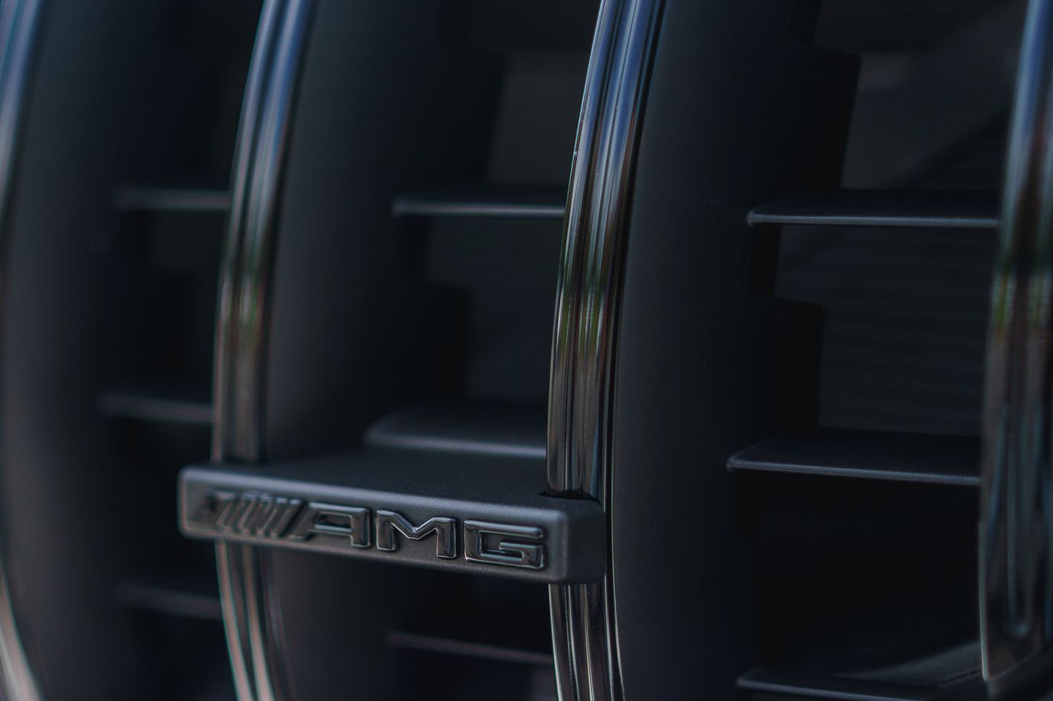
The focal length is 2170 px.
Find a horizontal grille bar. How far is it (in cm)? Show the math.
Pixel: (866, 456)
Edge pixels: (732, 456), (975, 459)
Apparent size = sqrt((975 - 732)^2 + (459 - 456)^2) = 243 px
True size: about 5.0 cm
Depth = focal length * true size / apparent size = 2170 * 5.0 / 243 = 44.7 cm
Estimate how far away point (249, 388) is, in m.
0.483
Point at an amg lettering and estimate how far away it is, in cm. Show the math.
Pixel: (370, 528)
Edge pixels: (197, 508), (544, 548)
Apparent size = sqrt((544 - 197)^2 + (548 - 508)^2) = 349 px
True size: about 7.3 cm
Depth = focal length * true size / apparent size = 2170 * 7.3 / 349 = 45.4 cm
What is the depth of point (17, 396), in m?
0.524
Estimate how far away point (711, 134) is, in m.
0.444
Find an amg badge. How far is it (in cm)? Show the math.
Pixel: (399, 518)
Edge pixels: (180, 495), (604, 541)
Apparent size = sqrt((604 - 180)^2 + (541 - 495)^2) = 426 px
True size: about 8.8 cm
Depth = focal length * true size / apparent size = 2170 * 8.8 / 426 = 44.8 cm
